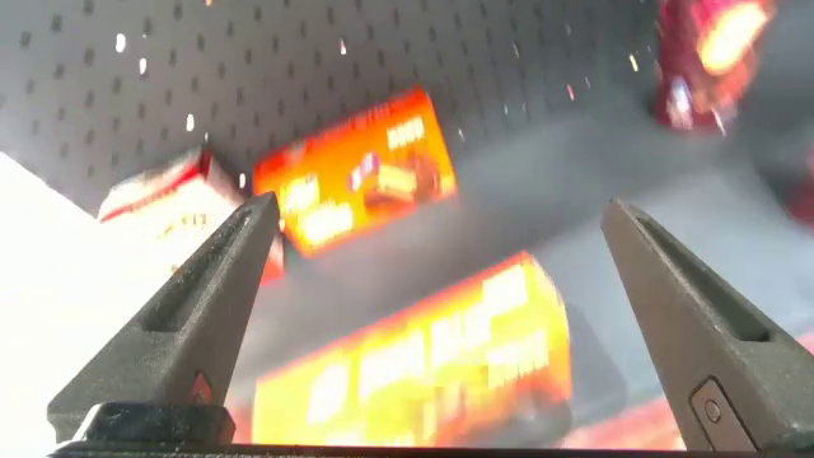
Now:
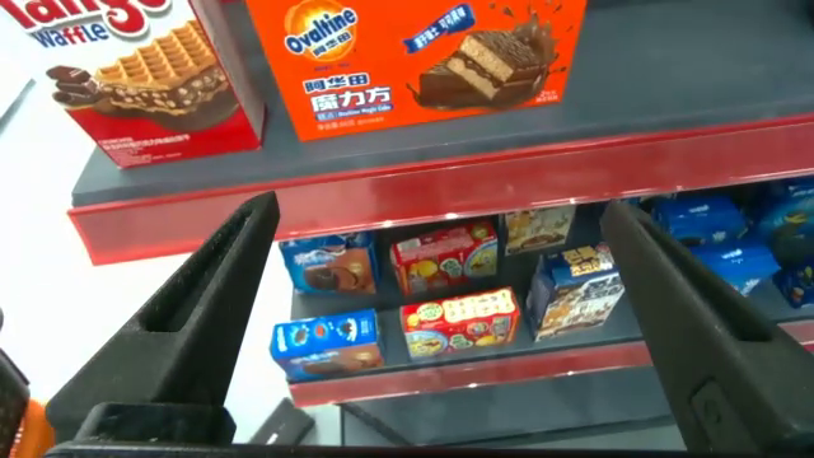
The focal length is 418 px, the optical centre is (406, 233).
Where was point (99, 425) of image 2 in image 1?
on the gripper
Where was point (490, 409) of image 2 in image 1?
out of view
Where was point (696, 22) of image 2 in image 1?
hidden
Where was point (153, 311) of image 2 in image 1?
on the gripper
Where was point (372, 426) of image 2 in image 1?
out of view
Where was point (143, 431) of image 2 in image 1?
on the gripper
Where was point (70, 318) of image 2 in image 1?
out of view
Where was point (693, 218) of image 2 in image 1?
hidden
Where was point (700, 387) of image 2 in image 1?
on the gripper
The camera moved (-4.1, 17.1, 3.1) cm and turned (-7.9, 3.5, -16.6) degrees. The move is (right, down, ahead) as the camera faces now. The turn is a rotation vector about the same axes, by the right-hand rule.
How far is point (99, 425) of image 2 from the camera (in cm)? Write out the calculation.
In image 1: it moves with the camera, so can't triangulate
Estimated depth: about 6.2 cm
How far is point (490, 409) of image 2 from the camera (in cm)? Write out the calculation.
In image 1: out of view, so can't triangulate
Estimated depth: about 93.8 cm
